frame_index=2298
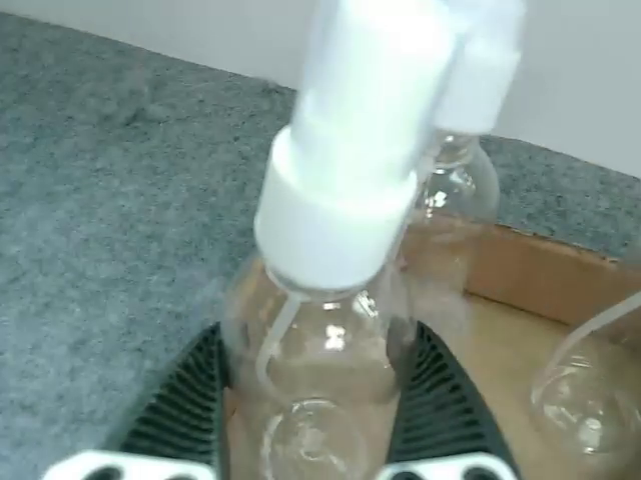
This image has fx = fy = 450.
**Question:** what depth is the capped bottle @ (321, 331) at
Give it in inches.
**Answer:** 3.5 in

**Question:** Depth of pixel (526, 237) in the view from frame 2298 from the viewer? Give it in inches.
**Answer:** 6.8 in

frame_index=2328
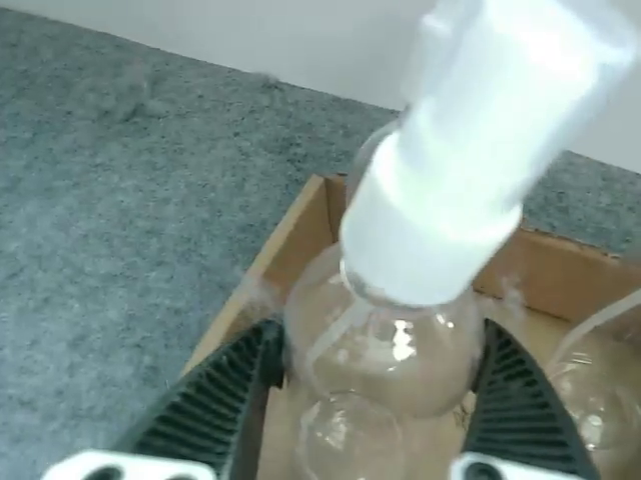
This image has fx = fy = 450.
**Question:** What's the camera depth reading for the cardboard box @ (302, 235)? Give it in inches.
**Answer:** 7.0 in

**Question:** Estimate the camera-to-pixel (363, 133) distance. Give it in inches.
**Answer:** 10.7 in

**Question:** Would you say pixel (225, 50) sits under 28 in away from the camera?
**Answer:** yes

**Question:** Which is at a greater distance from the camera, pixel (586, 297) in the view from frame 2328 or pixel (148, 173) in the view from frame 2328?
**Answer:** pixel (148, 173) in the view from frame 2328

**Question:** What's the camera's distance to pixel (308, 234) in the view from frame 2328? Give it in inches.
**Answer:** 7.2 in

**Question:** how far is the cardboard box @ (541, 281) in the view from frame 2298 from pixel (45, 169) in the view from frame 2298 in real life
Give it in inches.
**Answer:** 10.0 in

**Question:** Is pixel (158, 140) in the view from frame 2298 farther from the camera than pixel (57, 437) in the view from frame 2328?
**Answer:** yes

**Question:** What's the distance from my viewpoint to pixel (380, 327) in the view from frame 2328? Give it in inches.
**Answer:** 3.3 in

